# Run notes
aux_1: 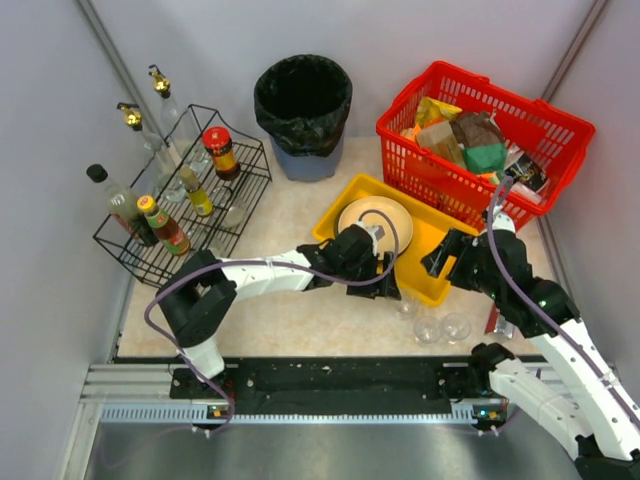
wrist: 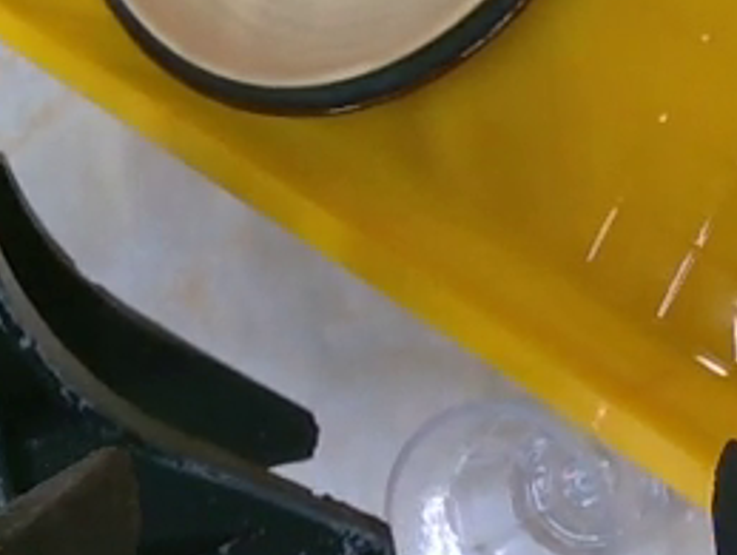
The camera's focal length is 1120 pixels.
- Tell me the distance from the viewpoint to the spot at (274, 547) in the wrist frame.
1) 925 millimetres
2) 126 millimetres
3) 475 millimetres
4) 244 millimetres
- 4
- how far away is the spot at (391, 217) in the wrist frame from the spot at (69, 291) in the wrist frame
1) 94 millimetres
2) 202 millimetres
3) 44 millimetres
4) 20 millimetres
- 1
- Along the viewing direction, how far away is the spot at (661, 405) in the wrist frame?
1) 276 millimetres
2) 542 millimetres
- 1
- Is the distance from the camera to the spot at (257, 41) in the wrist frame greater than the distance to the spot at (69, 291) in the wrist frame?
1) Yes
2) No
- 1
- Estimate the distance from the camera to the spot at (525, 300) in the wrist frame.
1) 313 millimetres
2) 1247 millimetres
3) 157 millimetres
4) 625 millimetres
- 1
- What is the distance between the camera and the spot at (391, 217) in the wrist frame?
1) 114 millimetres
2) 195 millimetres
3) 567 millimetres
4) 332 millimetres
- 4
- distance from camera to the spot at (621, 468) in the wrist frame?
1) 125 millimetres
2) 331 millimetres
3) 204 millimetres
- 2
